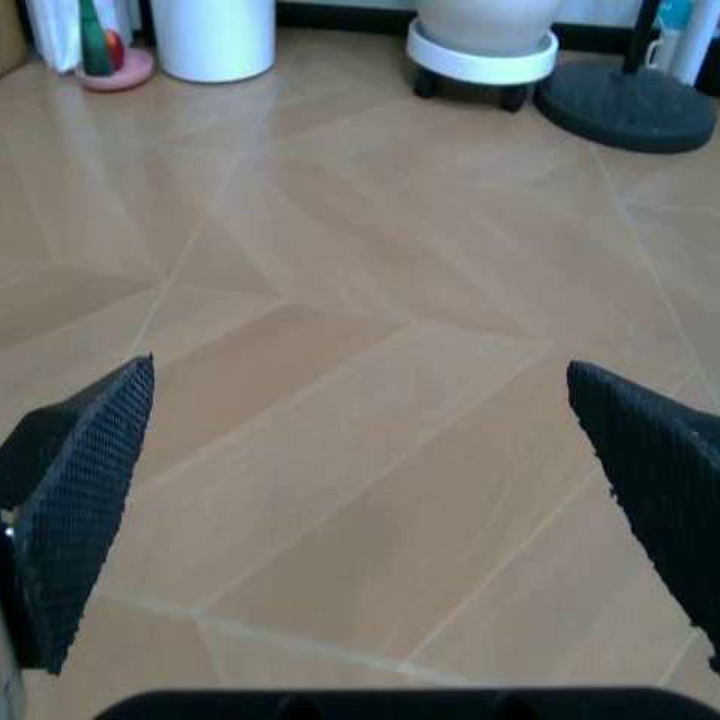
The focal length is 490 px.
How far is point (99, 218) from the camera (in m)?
0.907
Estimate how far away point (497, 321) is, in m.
0.735
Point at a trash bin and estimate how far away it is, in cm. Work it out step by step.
Location: (212, 41)
Edge pixels: (156, 41), (273, 41)
Size in the image = 273 - 156 = 117 px
Actual size ≈ 32.7 cm
Distance from the camera = focal length * actual size / size in the image = 490 * 32.7 / 117 = 136.9 cm
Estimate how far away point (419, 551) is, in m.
0.505
